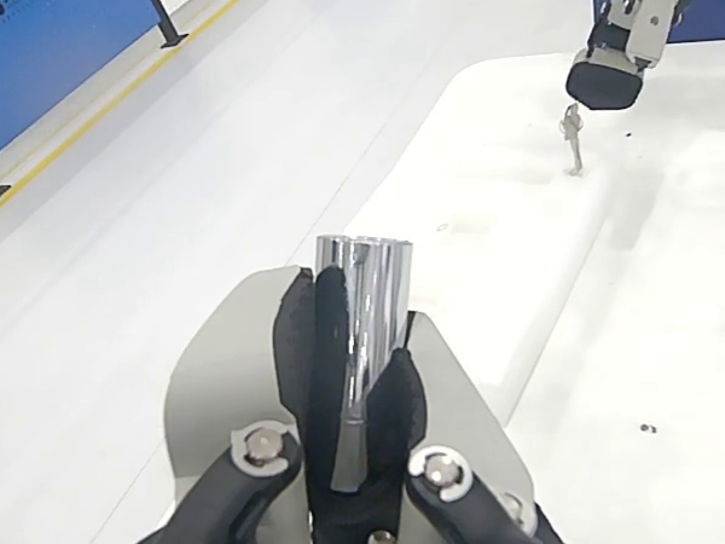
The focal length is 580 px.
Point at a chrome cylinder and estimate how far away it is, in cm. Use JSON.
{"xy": [373, 267], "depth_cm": 12.0}
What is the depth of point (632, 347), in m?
0.41
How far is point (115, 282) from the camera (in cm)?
186.8
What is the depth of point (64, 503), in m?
1.31
